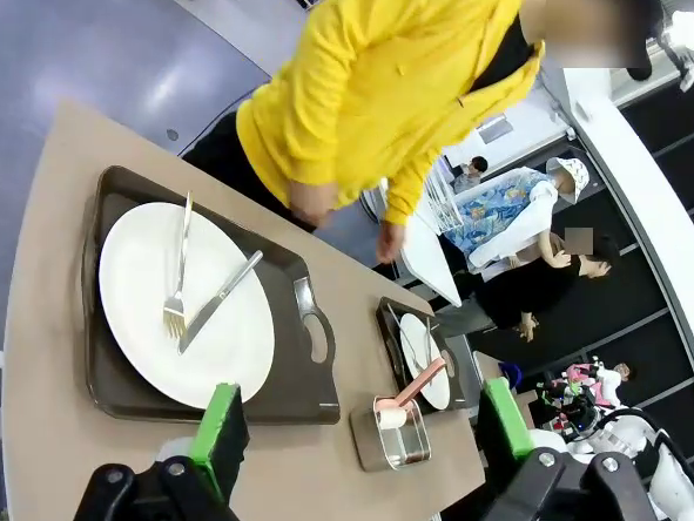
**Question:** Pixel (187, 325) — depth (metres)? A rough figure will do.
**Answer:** 0.46 metres from the camera.

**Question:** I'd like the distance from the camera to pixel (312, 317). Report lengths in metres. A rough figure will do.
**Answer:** Close to 0.71 metres.

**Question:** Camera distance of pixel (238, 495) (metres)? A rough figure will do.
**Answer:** 0.41 metres, roughly.

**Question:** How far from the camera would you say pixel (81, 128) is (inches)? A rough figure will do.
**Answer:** Close to 17 inches.

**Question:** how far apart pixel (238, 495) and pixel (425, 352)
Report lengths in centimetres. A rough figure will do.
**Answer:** About 74 centimetres, straight-line.

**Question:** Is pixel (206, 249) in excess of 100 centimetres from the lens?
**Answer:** no

